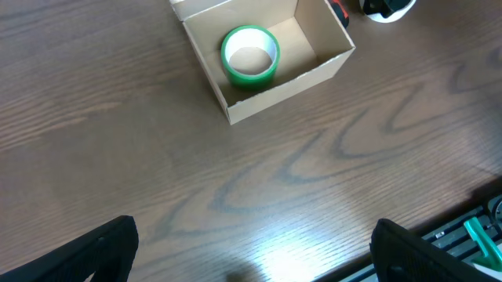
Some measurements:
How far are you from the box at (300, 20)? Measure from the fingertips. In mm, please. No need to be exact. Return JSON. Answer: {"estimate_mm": 419}
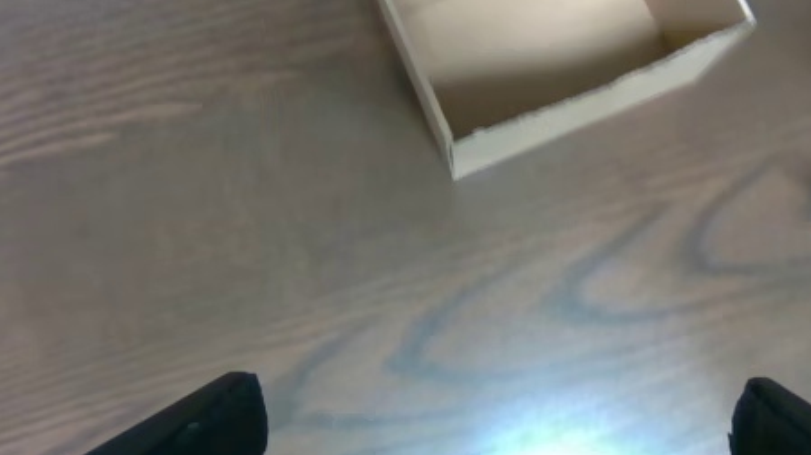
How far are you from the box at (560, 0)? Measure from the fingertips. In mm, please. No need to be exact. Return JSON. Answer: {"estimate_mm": 391}
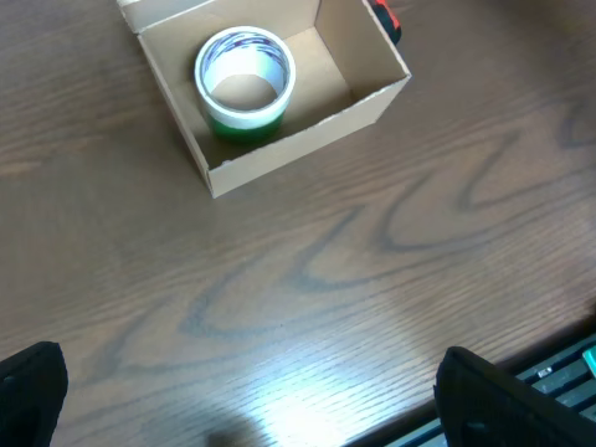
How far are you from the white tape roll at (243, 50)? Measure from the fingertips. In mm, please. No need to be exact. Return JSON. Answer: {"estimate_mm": 355}
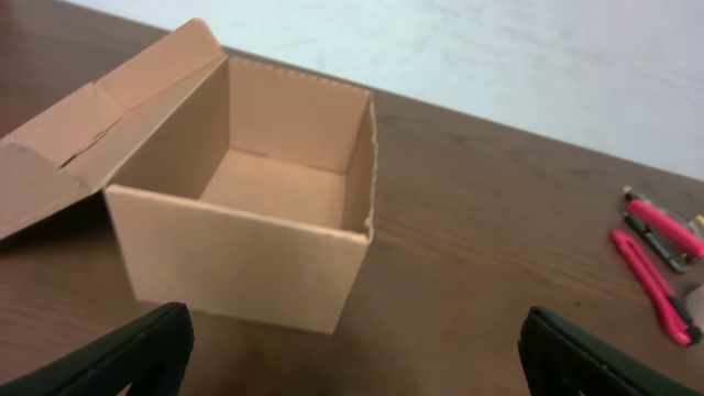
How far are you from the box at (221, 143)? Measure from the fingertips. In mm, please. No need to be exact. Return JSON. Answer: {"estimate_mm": 298}
